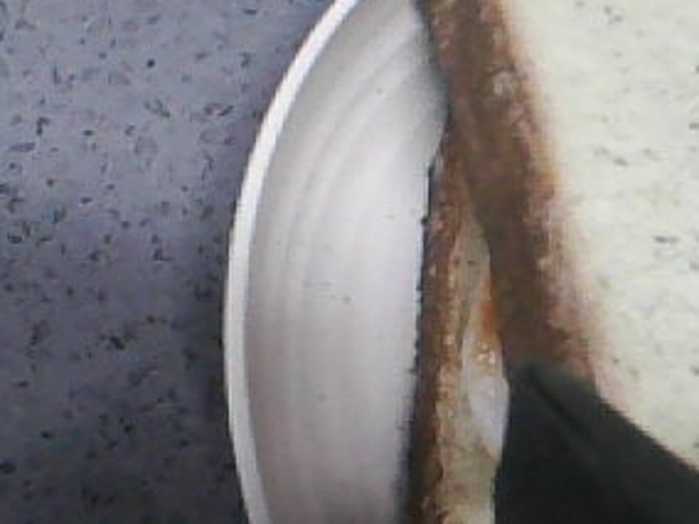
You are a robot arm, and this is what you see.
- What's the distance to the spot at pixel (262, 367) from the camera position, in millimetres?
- Approximately 194 millimetres.
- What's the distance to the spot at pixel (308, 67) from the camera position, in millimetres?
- Approximately 199 millimetres.
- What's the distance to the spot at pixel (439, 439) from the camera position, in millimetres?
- Approximately 207 millimetres.
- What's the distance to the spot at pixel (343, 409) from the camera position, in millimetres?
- Approximately 215 millimetres.
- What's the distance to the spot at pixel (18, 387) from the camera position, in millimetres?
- Approximately 197 millimetres.
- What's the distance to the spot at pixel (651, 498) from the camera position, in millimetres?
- Approximately 92 millimetres.
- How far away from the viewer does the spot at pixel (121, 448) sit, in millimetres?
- About 201 millimetres.
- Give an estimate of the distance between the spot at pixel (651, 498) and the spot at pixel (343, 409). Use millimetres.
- Estimated: 126 millimetres.
